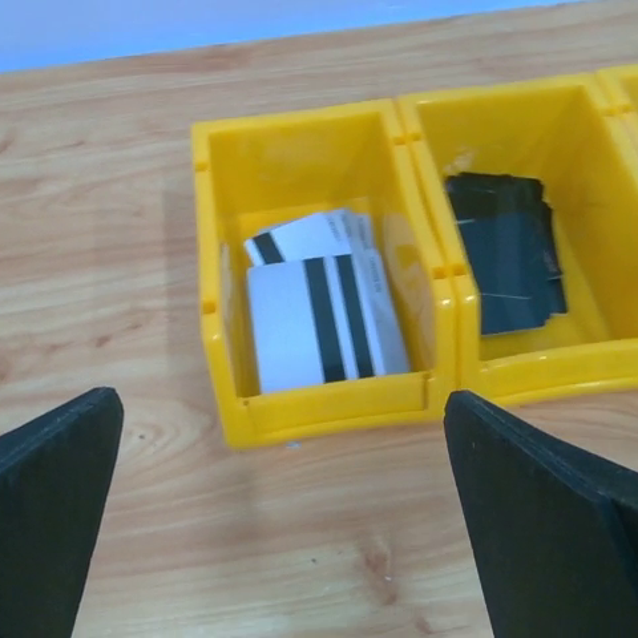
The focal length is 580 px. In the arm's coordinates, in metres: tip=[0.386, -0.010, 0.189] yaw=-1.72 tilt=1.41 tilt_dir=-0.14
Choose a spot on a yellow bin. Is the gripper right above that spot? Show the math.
Yellow bin: pixel (291, 165)
Spot straight below the gripper: (306, 533)
Offset right in the picture ≈ -0.006 m
Offset up in the picture ≈ 0.210 m
Picture right, in the arm's axes = (cos(yaw), sin(yaw)) = (cos(-1.72), sin(-1.72)) = (-0.149, -0.989)
Picture up, in the arm's axes = (-sin(yaw), cos(yaw)) = (0.989, -0.149)
Move = offset right × picture right + offset up × picture up = -0.006 × (-0.149, -0.989) + 0.210 × (0.989, -0.149) = (0.209, -0.025) m
New position = tip + move = (0.386, -0.010) + (0.209, -0.025) = (0.595, -0.035) m
Length of the move = √(0.209² + (-0.025)²) = 0.210 m
Lined up (within 0.02 m)? 0.210 ≥ 0.02, so no
